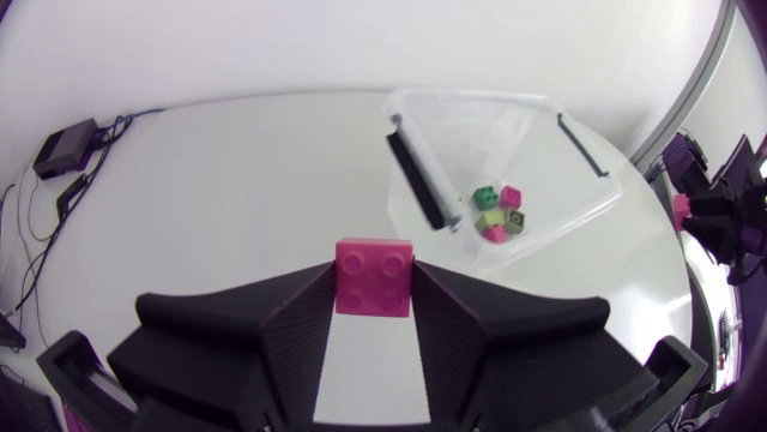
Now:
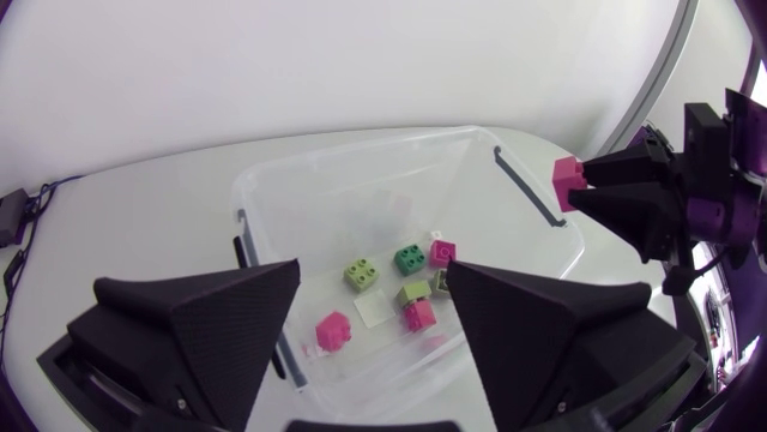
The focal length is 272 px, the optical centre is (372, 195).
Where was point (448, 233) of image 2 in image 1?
[514, 183]
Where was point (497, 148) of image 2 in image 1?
[560, 114]
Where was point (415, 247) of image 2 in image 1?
[491, 188]
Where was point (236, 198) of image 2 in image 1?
[390, 107]
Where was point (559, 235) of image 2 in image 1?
[602, 183]
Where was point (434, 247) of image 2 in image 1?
[504, 191]
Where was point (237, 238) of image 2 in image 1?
[393, 135]
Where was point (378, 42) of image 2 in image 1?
[463, 23]
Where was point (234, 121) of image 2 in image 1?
[334, 73]
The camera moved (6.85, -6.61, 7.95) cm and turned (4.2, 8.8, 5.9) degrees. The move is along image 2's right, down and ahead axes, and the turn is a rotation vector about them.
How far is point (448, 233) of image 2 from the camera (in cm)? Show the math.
In image 1: (514, 183)
Lens distortion: too large to triangulate
Estimated depth ≈ 39.1 cm
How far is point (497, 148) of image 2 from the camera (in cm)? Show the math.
In image 1: (560, 114)
Lens distortion: too large to triangulate
Estimated depth ≈ 29.1 cm
